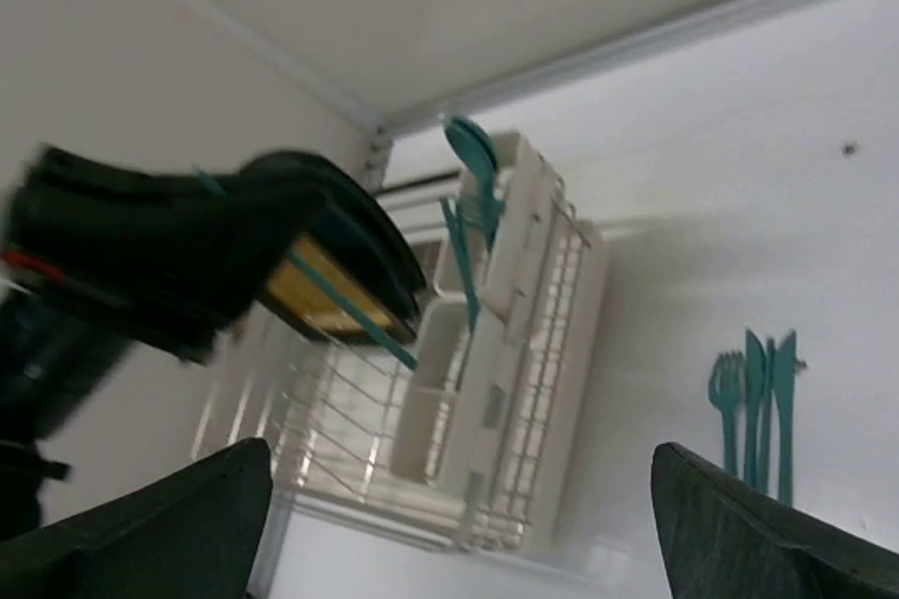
Along the gripper's pointing direction, the fork lies ahead of the fingertips by 22.8cm.
The utensil at (756,355) sits 39.5cm from the gripper's fingertips.
Relative to my fingers, the fork is on my right.
